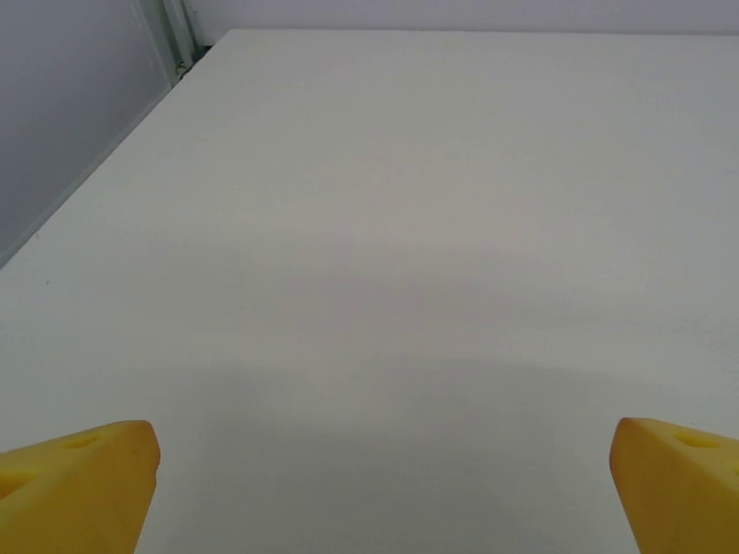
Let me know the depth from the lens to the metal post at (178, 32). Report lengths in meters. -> 0.40
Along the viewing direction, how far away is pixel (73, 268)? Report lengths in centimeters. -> 23
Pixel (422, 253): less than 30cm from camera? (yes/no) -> yes
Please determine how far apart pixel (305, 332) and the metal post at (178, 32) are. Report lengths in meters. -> 0.35
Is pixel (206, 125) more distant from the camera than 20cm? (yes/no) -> yes
